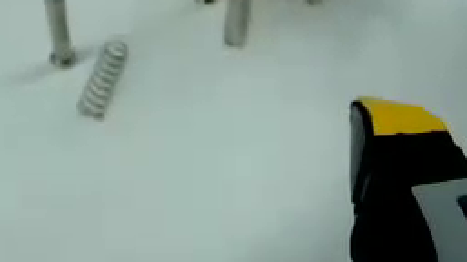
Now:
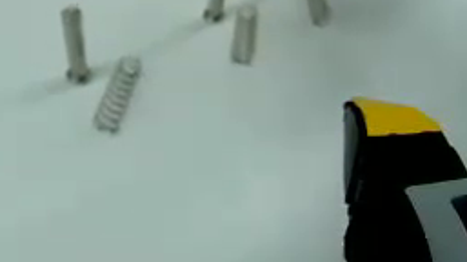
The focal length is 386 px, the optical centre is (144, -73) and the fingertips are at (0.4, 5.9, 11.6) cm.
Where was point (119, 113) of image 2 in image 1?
[105, 97]
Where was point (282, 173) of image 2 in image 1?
[277, 163]
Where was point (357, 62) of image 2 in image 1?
[352, 47]
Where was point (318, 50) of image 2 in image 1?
[313, 33]
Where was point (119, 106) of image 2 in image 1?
[104, 90]
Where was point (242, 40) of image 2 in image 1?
[234, 23]
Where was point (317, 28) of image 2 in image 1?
[311, 10]
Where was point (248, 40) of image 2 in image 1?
[240, 23]
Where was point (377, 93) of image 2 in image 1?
[379, 87]
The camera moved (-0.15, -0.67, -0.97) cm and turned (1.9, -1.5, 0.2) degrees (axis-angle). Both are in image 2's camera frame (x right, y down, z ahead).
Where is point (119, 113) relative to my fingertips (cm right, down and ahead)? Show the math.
Match in image 1: (105, 97)
Lens distortion: too large to triangulate
Estimated depth ≈ 21.7 cm
Right of the camera ≈ -1.5 cm
Down from the camera ≈ 11.4 cm
Offset = (right, down, depth) − fingertips = (-1.5, 11.4, 21.7) − (0.4, 5.9, 11.6) = (-1.9, 5.5, 10.1) cm
Between the fingers? no
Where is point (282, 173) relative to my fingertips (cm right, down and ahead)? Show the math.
Match in image 1: (277, 163)
Lens distortion: too large to triangulate
Estimated depth ≈ 17.9 cm
Right of the camera ≈ 8.0 cm
Down from the camera ≈ 14.2 cm
Offset = (right, down, depth) − fingertips = (8.0, 14.2, 17.9) − (0.4, 5.9, 11.6) = (7.6, 8.3, 6.3) cm
Between the fingers? no
